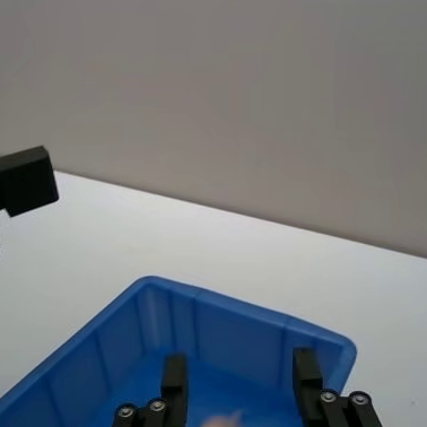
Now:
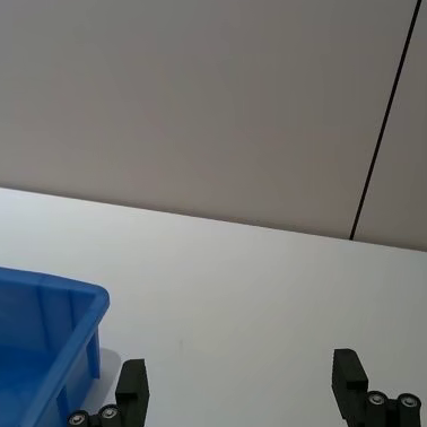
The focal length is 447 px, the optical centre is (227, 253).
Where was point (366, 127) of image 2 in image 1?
out of view
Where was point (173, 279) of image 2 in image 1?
[400, 328]
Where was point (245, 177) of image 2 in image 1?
out of view
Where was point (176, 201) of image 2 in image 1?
[398, 238]
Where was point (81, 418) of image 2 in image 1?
on the gripper
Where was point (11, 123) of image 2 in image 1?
[242, 151]
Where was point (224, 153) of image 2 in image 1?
out of view
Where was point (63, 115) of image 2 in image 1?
[293, 146]
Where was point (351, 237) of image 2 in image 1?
out of view
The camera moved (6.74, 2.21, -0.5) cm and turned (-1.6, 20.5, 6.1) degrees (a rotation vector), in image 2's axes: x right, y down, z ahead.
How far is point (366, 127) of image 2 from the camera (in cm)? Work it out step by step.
Same point in image 1: out of view, so can't triangulate
Depth ≈ 48.1 cm
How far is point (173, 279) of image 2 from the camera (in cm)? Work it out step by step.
Same point in image 1: (400, 328)
Lens distortion: small
Corrected for the turn = (400, 328) rotated by (1.6, -20.5, -6.1) degrees = (238, 301)
Shift in x = 238 − 173 = 65 px
Pixels from centre = 238 − 227 = 11 px
Depth = (focal length × move right − pixels from centre × move ahead) / shift = (447 × 6.74 − 11 × (-0.5)) / 65 = (3012.78 − (-5.5)) / 65 = 3018.28 / 65 = 46.4 cm
